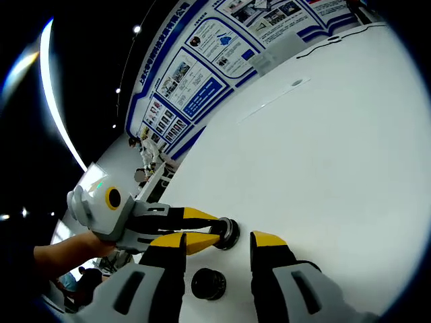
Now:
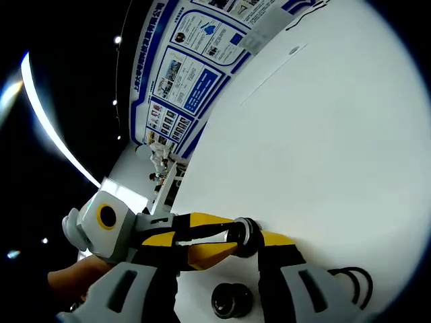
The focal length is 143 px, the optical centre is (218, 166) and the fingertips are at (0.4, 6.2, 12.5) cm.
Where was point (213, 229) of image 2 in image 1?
[201, 223]
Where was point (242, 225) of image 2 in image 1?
[225, 223]
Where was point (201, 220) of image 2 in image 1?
[193, 214]
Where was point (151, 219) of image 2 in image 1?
[149, 206]
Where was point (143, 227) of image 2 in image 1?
[140, 212]
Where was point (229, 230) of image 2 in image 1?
[213, 226]
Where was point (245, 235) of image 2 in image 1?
[226, 231]
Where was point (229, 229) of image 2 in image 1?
[213, 225]
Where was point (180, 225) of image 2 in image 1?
[174, 216]
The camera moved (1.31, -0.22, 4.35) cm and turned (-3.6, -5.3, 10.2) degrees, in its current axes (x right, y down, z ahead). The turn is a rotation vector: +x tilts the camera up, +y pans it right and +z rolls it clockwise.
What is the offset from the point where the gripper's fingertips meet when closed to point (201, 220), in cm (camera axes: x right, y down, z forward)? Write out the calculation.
In image 1: (193, 214)
Lens distortion: small
Without the rotation = (193, 214) rotated by (3.6, 5.3, -10.2) degrees = (215, 206)
Disparity in x = 215 − 201 = 14 px
Pixels from centre = 215 − 218 = -3 px
Depth = (focal length × move right − pixels from centre × move ahead) / disparity = (143 × 1.31 − (-3) × 4.35) / 14 = (187.33 − (-13.05)) / 14 = 200.38 / 14 = 14.3 cm
Right of the camera ≈ -1.7 cm
Down from the camera ≈ 5.7 cm
Offset = (right, down, depth) − fingertips = (-1.7, 5.7, 14.3) − (0.4, 6.2, 12.5) = (-2.1, -0.5, 1.8) cm
Is that point where the fingertips would close? no
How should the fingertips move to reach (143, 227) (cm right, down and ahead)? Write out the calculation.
In image 1: (140, 212)
Lens distortion: too large to triangulate
Depth by eye ≈ 14.6 cm
Right of the camera ≈ -9.1 cm
Down from the camera ≈ 7.4 cm
Offset = (right, down, depth) − fingertips = (-9.1, 7.4, 14.6) − (0.4, 6.2, 12.5) = (-9.5, 1.2, 2.1) cm
Is that point where the fingertips would close? no
